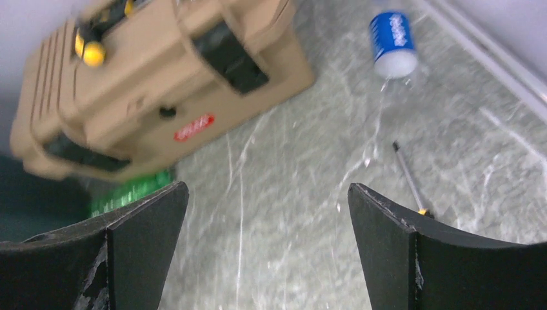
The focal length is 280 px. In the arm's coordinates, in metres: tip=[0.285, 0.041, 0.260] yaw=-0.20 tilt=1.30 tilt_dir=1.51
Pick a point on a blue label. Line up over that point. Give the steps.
Blue label: pixel (390, 26)
Where the gripper would land: (360, 237)
Error right in the picture ~ 0.081 m
Error up in the picture ~ 0.273 m
Picture right, in the arm's axes = (cos(yaw), sin(yaw)) = (cos(-0.20), sin(-0.20)) = (0.980, -0.199)
Picture up, in the arm's axes = (-sin(yaw), cos(yaw)) = (0.199, 0.980)
Move = error right * picture right + error up * picture up = 0.081 * (0.980, -0.199) + 0.273 * (0.199, 0.980) = (0.134, 0.251) m
Goal = tip + move = (0.285, 0.041) + (0.134, 0.251) = (0.419, 0.292) m
Length of the move = sqrt(0.134**2 + 0.251**2) = 0.285 m
Lined up before the move (within 0.02 m)? 0.285 >= 0.02, so no
